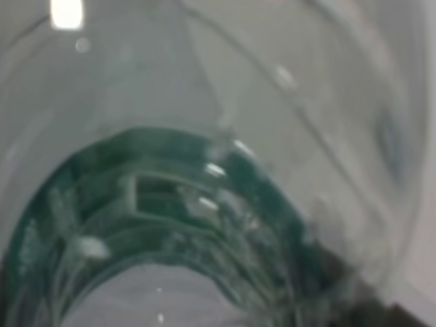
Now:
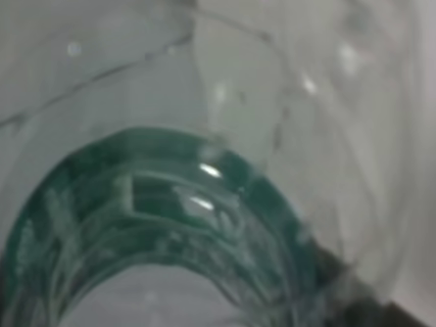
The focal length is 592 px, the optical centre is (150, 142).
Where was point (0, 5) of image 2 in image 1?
out of view
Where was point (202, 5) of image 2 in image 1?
out of view
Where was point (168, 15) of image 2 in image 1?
out of view
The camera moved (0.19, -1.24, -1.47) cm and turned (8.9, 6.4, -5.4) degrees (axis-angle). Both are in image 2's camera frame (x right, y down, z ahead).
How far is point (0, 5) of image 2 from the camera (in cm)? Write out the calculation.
In image 1: out of view, so can't triangulate
Estimated depth: about 30.0 cm
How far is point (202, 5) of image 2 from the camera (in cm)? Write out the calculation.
In image 1: out of view, so can't triangulate
Estimated depth: about 28.6 cm
